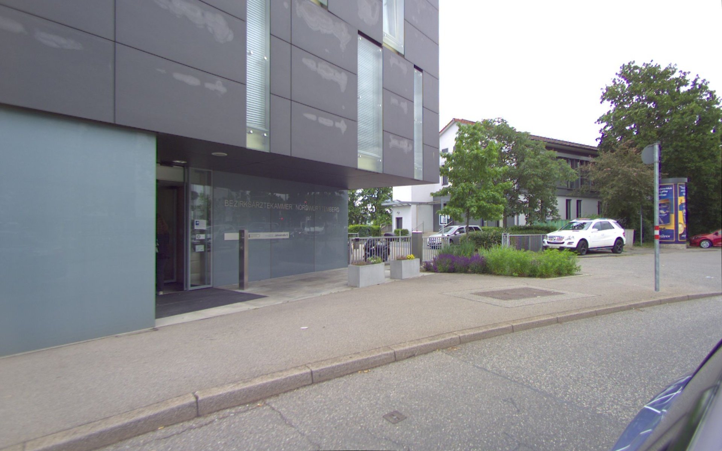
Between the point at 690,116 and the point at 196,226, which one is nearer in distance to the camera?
the point at 196,226

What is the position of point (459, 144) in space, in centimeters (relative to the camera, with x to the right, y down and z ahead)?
(372, -266, 1341)

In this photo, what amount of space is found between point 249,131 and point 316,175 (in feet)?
12.2

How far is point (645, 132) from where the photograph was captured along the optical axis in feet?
83.4

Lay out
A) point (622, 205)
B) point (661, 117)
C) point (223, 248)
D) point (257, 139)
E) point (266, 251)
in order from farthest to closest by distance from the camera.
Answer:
point (661, 117)
point (622, 205)
point (266, 251)
point (223, 248)
point (257, 139)

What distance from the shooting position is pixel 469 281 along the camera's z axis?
904 cm

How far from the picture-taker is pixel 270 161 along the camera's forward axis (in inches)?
320

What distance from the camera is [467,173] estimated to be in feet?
46.4

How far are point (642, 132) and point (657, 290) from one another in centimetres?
2346

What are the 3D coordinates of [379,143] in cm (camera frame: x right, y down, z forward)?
(61, -195, 963)

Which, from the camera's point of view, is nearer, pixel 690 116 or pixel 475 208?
pixel 475 208

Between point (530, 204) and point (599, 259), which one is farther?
point (530, 204)

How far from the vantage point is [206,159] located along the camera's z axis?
306 inches

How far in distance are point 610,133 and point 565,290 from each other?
24.1 metres

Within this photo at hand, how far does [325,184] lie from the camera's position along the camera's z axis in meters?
12.6

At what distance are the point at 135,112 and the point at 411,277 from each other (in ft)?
24.3

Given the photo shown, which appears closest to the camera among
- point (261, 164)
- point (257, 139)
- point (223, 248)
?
point (257, 139)

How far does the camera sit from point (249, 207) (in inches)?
391

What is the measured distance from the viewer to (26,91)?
4325 mm

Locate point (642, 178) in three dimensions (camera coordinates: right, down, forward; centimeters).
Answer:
(1759, -254, 2293)

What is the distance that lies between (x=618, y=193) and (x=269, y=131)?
26039 mm

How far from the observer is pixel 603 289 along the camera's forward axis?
769cm

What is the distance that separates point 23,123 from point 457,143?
11.9 m
